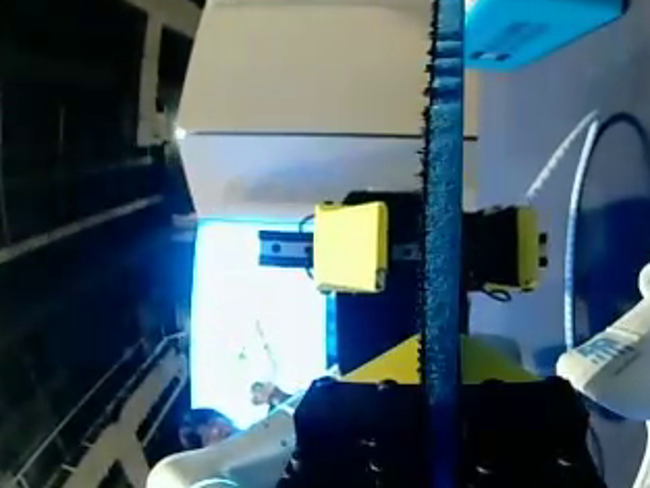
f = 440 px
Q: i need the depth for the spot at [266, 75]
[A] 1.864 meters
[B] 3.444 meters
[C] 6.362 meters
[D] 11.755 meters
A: [A] 1.864 meters
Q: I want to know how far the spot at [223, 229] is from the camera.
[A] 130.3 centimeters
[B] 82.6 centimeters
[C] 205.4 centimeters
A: [C] 205.4 centimeters
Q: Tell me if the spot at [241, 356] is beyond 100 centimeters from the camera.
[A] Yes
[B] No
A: [A] Yes
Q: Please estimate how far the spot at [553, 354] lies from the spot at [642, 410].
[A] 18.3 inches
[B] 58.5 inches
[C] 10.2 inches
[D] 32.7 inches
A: [A] 18.3 inches
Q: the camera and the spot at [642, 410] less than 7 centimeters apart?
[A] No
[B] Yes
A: [A] No
